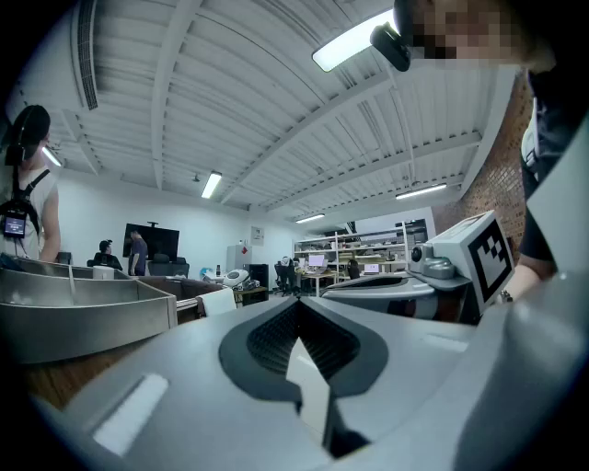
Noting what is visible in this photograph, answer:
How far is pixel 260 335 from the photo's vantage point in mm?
62

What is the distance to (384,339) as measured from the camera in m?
0.047

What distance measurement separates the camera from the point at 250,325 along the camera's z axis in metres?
0.061

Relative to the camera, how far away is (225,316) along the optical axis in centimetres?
6.7

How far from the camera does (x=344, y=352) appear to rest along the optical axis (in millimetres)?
57

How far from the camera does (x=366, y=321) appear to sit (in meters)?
0.062

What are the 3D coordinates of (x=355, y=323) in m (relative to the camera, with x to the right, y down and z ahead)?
(0.031, 0.049, 0.061)

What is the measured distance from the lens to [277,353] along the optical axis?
7.3 cm

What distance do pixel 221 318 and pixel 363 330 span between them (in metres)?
0.077

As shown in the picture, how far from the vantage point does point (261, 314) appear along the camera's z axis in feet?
0.238

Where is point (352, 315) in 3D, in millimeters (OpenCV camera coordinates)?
(32, 50, 69)
